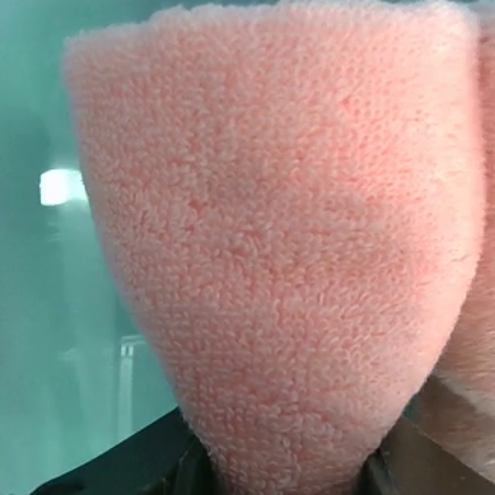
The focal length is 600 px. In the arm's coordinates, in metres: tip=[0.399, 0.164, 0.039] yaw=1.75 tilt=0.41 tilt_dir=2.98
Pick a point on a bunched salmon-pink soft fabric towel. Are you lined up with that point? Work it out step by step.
Bunched salmon-pink soft fabric towel: pixel (291, 227)
Where the gripper would land: (297, 378)
Offset right in the picture ≈ -0.005 m
Offset up in the picture ≈ 0.059 m
Picture right, in the arm's axes = (cos(yaw), sin(yaw)) = (cos(1.75), sin(1.75)) = (-0.178, 0.984)
Picture up, in the arm's axes = (-sin(yaw), cos(yaw)) = (-0.984, -0.178)
Move = offset right × picture right + offset up × picture up = -0.005 × (-0.178, 0.984) + 0.059 × (-0.984, -0.178) = (-0.057, -0.015) m
Target = tip + move = (0.399, 0.164) + (-0.057, -0.015) = (0.342, 0.149) m
Length of the move = √((-0.057)² + (-0.015)²) = 0.059 m
Lined up (within 0.02 m)? 0.059 ≥ 0.02, so no
